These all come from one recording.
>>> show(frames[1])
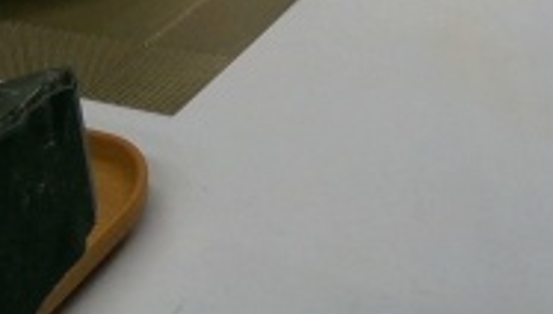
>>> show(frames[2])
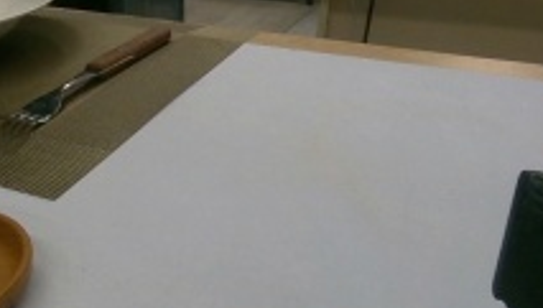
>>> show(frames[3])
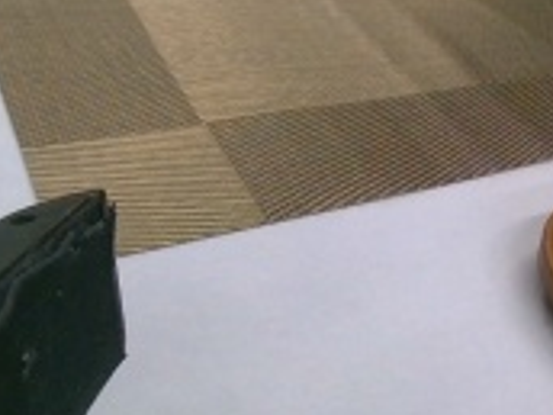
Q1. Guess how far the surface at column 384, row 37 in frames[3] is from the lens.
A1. approximately 0.305 m

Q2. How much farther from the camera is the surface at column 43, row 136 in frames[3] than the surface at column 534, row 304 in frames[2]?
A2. 0.138 m

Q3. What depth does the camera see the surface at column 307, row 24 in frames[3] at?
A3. approximately 0.305 m

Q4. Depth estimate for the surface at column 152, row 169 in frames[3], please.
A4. approximately 0.220 m

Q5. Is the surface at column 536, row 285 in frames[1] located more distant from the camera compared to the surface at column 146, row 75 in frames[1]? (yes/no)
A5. no

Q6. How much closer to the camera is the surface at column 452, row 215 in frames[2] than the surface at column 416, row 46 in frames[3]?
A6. 0.052 m

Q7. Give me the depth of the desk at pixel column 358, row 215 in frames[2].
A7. approximately 0.245 m

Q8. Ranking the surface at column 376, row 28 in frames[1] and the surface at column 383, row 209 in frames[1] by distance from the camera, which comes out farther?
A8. the surface at column 376, row 28 in frames[1]

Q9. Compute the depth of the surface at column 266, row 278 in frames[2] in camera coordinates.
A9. approximately 0.204 m

